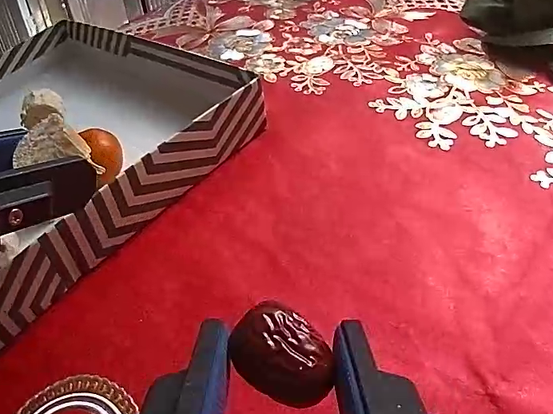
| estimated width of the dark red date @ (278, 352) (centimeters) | 2.7 |
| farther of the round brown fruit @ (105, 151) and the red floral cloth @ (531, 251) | round brown fruit |
